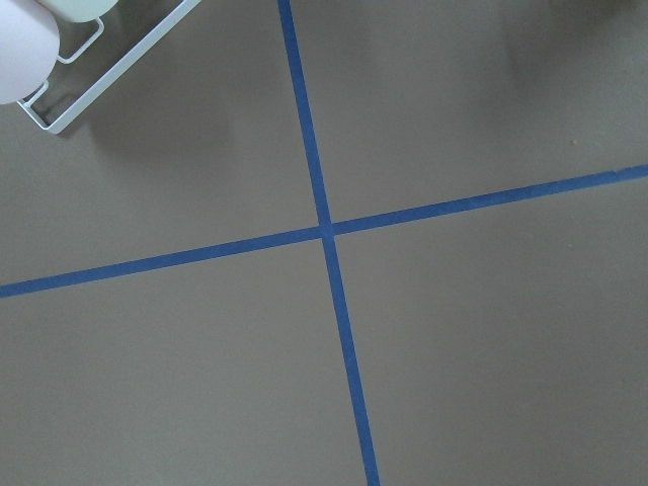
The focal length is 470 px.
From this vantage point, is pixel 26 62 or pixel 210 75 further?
pixel 210 75

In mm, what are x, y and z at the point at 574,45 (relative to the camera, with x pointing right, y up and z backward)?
(198, 159, -371)

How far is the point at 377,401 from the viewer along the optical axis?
371mm

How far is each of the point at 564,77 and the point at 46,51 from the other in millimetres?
370

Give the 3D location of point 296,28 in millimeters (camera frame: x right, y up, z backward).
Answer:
(-23, 175, -379)

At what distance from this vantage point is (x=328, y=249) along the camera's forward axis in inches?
14.74

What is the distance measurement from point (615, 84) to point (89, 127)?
0.42m

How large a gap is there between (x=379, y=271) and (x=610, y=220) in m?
0.18

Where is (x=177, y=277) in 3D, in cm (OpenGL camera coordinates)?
(-11.8, -2.6, -37.8)

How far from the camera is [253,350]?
375mm

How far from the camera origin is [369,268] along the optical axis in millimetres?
373

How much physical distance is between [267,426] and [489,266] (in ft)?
0.71

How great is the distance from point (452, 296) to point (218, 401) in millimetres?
203

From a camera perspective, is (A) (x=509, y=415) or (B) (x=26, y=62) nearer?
(B) (x=26, y=62)

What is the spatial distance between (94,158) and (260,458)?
27.5 cm

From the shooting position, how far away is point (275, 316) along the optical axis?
375mm

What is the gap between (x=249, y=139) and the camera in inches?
14.88

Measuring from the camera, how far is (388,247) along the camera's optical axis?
14.68 inches

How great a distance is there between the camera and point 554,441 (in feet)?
1.20

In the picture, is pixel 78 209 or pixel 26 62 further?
pixel 78 209

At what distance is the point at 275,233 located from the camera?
376mm
